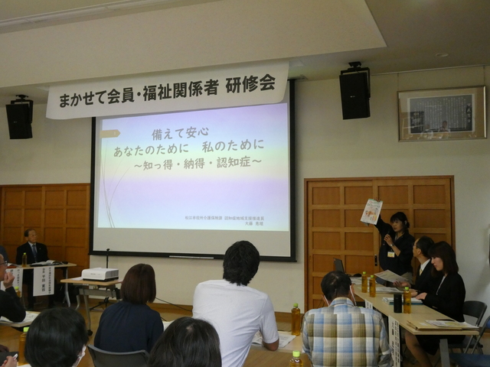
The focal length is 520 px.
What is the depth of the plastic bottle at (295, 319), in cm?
363.8
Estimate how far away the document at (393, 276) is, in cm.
547.0
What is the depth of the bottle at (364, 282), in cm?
554.0
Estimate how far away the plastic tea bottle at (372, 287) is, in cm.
523.2
